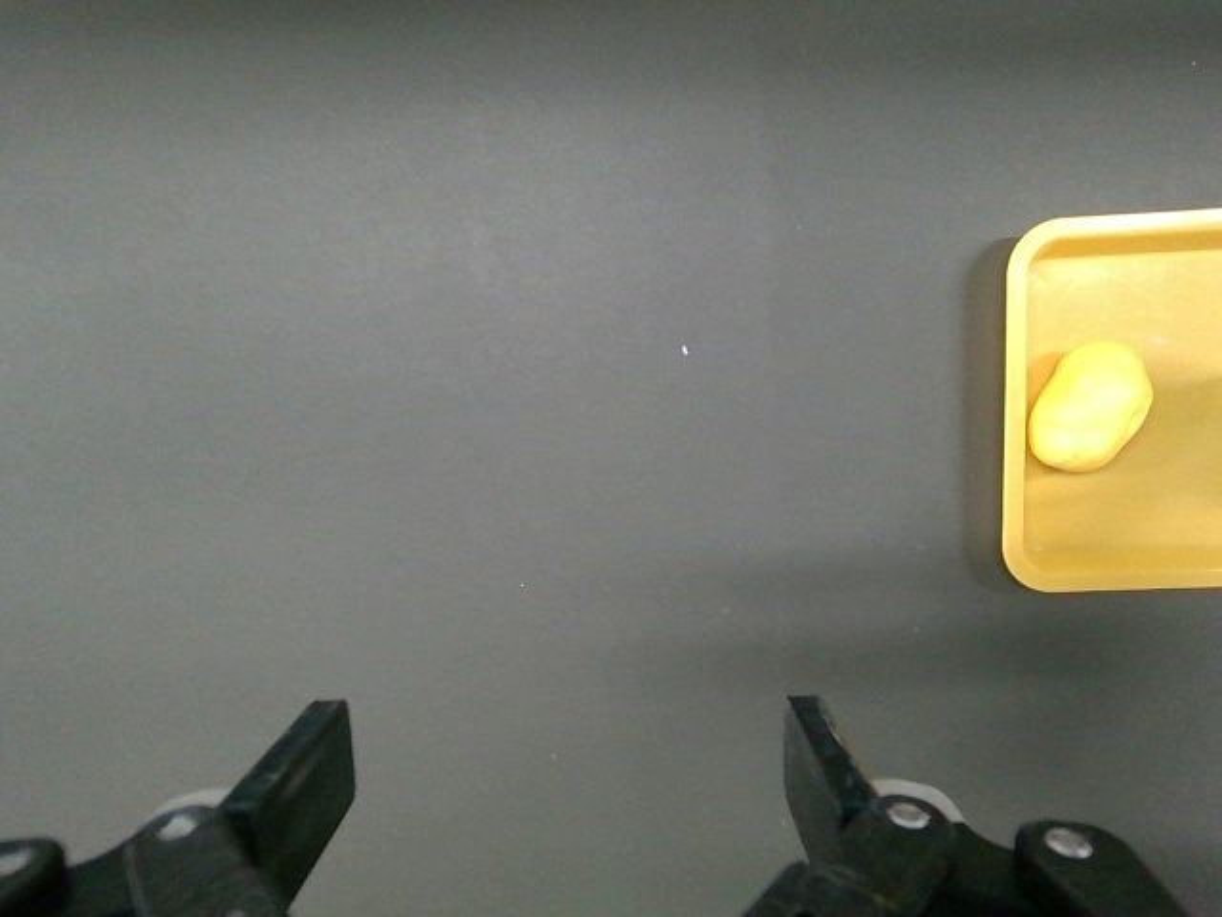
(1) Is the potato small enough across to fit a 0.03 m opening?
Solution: no
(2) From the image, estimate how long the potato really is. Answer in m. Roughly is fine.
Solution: 0.10 m
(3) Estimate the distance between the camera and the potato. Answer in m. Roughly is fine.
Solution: 0.50 m
